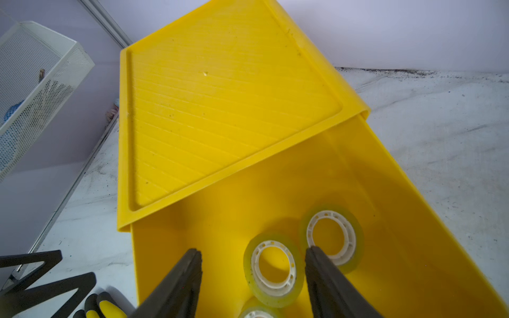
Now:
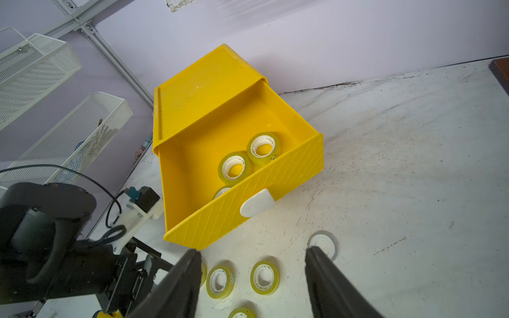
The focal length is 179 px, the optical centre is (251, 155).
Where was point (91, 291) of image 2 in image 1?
moved
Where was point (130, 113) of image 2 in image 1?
[90, 63]
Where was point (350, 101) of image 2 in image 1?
[414, 103]
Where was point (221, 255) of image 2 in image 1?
hidden
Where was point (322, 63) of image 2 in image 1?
[391, 35]
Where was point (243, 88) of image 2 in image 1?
[318, 127]
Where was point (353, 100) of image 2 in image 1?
[418, 102]
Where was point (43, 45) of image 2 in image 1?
out of view
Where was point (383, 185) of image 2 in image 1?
hidden
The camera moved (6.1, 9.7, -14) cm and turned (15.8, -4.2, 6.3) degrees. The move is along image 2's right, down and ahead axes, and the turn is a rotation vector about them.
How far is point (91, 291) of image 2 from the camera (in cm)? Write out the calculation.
Match in image 1: it moved, so can't triangulate
Estimated depth ≈ 22.7 cm
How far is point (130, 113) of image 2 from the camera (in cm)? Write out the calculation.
Match in image 1: (90, 63)
Lens distortion: small, but non-square pixels can throw off triangulation
Estimated depth ≈ 60.9 cm
